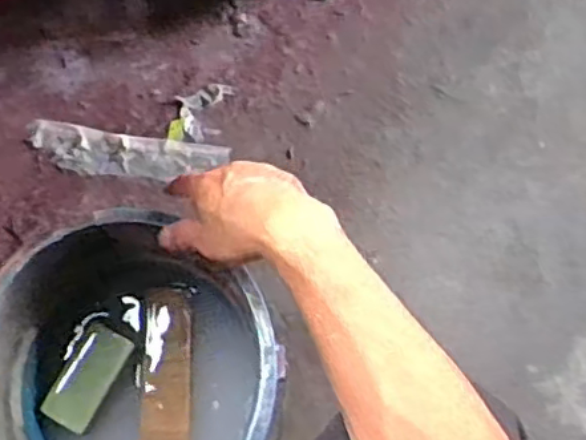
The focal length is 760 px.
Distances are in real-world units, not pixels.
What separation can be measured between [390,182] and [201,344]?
0.28m

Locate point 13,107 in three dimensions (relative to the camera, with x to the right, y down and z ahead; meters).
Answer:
(-0.357, -0.145, 0.958)

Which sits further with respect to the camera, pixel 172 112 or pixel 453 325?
pixel 172 112

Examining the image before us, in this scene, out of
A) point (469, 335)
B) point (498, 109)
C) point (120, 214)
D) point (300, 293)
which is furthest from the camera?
point (498, 109)

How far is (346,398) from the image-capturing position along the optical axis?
0.48 m

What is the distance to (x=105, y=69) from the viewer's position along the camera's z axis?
3.111 feet

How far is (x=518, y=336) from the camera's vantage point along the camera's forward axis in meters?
0.78

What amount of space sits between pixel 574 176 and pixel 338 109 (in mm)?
278

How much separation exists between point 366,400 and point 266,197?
158mm

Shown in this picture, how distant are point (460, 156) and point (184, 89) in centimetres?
35.4

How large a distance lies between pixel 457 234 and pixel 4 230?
534mm

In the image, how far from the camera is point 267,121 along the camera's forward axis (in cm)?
92.8

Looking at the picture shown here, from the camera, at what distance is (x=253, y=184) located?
558mm

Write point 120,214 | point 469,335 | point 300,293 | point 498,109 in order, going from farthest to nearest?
point 498,109 > point 469,335 > point 120,214 > point 300,293

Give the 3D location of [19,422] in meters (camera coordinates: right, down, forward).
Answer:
(-0.243, 0.179, 0.676)

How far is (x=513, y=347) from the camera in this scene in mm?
782

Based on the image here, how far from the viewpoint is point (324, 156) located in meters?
0.88

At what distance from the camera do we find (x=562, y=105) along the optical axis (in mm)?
866

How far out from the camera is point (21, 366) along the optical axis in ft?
2.26

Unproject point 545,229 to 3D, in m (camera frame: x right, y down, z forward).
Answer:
(0.272, 0.010, 0.826)

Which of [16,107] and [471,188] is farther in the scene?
[16,107]

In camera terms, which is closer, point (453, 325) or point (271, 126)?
point (453, 325)

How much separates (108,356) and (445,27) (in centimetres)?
54.2
